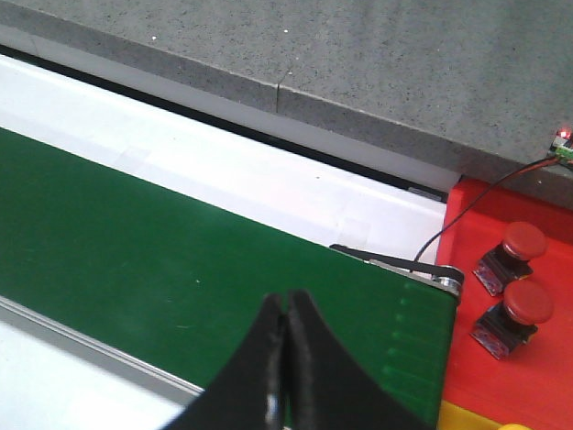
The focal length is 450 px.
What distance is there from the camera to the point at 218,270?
1.220ft

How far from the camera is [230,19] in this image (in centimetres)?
56.8

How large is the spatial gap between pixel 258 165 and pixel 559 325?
0.35 meters

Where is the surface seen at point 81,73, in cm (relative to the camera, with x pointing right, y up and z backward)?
(-28.4, 19.5, -62.3)

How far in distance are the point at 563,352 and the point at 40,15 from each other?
681mm

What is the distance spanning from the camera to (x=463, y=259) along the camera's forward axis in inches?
18.78

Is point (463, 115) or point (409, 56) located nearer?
point (463, 115)

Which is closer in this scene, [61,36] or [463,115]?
[463,115]

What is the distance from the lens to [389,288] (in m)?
0.37

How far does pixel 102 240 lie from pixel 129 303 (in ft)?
0.22

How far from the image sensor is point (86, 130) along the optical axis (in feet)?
1.84

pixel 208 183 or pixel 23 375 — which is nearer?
pixel 23 375

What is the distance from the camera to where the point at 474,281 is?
1.513 ft

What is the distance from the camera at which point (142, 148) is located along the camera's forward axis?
1.807 feet

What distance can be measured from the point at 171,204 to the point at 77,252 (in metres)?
0.09

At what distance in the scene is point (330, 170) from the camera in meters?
0.55

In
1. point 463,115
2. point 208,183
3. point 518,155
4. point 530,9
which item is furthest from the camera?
point 530,9

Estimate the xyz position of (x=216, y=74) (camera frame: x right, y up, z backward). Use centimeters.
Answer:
(-7.9, 15.9, -51.0)

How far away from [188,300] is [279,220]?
170 mm

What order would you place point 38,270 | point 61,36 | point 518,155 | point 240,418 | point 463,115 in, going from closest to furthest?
point 240,418
point 38,270
point 518,155
point 463,115
point 61,36

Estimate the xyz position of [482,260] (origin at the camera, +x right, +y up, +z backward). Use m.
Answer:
(0.192, -0.045, -0.449)

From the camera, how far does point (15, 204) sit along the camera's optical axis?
0.40 m

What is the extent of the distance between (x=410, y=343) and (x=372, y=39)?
0.39 metres
